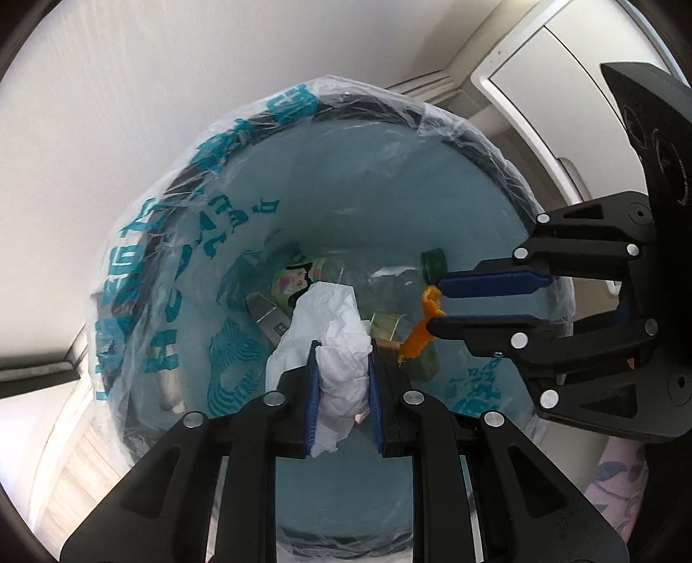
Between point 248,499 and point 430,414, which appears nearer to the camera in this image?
point 248,499

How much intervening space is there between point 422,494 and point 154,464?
6.7cm

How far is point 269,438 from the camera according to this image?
0.06 meters

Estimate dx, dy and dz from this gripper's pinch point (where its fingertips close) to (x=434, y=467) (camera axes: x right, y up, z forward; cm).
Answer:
(2.1, -0.9, -8.1)

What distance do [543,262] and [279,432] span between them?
133 millimetres

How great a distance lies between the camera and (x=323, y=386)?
0.10m

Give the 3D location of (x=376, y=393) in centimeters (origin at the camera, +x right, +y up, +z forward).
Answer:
(1.0, -3.6, 8.4)

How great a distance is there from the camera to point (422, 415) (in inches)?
2.69

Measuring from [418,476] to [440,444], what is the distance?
0.01 m

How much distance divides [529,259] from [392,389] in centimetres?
9.0

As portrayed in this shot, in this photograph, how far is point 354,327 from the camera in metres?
0.11

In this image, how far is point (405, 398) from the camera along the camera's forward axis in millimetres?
77

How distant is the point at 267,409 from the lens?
0.07 meters

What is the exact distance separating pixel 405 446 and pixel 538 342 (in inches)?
2.52

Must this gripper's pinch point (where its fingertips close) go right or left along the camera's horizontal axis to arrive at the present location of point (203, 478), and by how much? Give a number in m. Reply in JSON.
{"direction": "left", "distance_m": 0.038}

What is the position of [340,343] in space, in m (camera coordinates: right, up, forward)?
(-0.002, -0.023, 0.104)

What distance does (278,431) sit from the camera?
0.07 m

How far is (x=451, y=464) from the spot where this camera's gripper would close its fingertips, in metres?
0.09

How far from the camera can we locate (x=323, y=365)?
0.10 m

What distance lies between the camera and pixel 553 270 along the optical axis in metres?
0.11

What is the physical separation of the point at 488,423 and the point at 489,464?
0.01 m

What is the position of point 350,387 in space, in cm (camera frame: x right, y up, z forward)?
(0.2, -4.0, 9.9)
